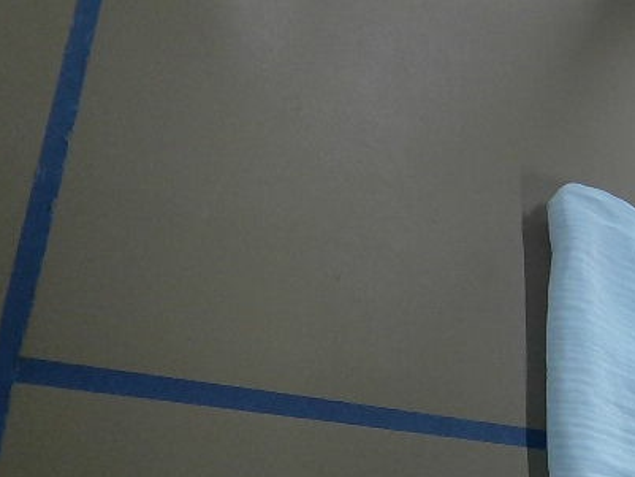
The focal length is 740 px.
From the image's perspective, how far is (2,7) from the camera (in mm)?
338

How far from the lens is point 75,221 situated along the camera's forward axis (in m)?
0.317

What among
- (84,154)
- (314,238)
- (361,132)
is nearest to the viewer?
(84,154)

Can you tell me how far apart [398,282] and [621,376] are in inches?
5.89

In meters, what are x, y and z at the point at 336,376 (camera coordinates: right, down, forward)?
(0.009, 0.064, 0.339)

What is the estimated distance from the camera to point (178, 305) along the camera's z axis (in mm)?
322

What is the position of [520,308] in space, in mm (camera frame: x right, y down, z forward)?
(111, 38, 396)

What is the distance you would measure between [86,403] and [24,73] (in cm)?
14.3

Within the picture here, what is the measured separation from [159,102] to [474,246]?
17.7 cm

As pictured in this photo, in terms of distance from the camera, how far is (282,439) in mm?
318

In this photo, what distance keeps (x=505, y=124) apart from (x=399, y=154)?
83 mm

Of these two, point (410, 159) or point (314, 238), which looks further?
point (410, 159)

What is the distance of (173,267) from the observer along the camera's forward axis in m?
0.327

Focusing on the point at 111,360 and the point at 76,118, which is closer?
the point at 111,360

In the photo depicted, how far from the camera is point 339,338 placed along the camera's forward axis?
34.6 centimetres

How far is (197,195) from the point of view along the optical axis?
1.124 ft

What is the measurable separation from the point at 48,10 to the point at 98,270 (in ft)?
0.400

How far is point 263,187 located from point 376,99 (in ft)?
0.297

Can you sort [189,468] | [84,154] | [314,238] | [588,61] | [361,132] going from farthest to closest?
[588,61] > [361,132] > [314,238] > [84,154] > [189,468]

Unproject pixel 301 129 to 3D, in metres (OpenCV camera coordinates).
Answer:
(-0.008, -0.055, 0.379)

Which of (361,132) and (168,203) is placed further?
(361,132)

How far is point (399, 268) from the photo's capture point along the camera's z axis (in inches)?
14.69

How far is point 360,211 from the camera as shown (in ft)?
1.231
